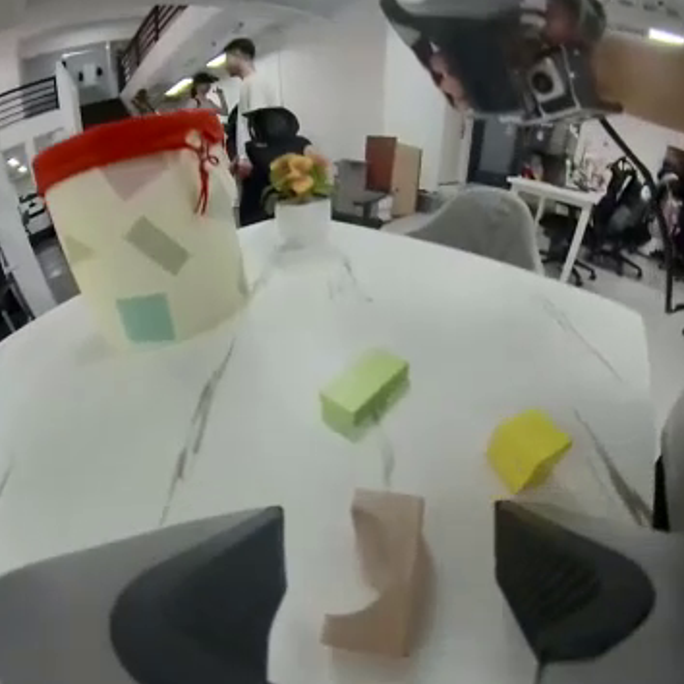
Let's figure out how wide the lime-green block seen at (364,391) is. 38 millimetres.
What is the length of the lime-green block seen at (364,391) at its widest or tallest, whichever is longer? 68 millimetres.
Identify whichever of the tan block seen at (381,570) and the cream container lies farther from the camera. The cream container.
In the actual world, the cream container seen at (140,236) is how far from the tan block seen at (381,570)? 274 millimetres.
